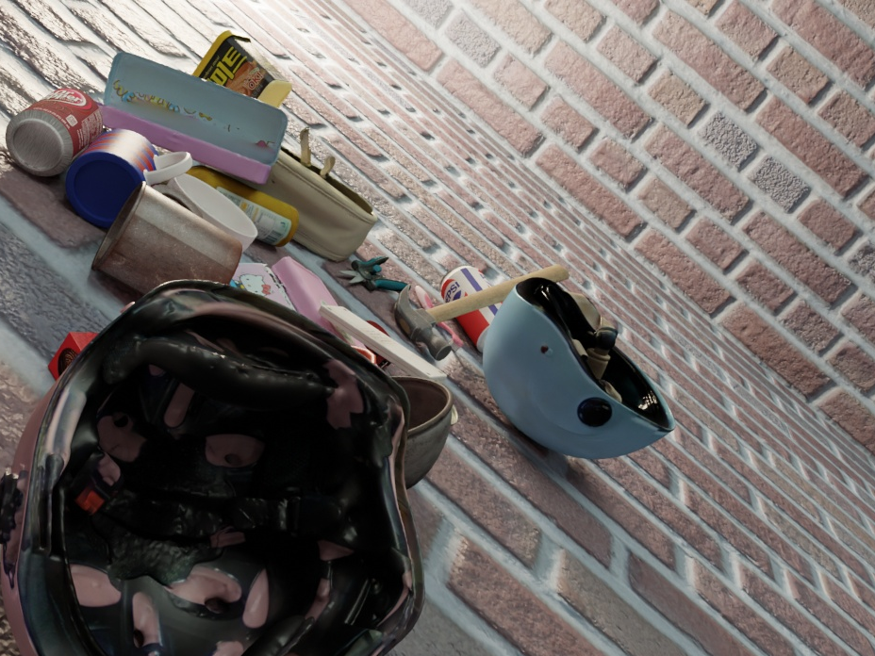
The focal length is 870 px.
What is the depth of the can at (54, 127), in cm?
85.2
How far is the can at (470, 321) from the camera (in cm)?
125.7
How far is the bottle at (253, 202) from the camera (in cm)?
99.5
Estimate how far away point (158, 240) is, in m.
0.74
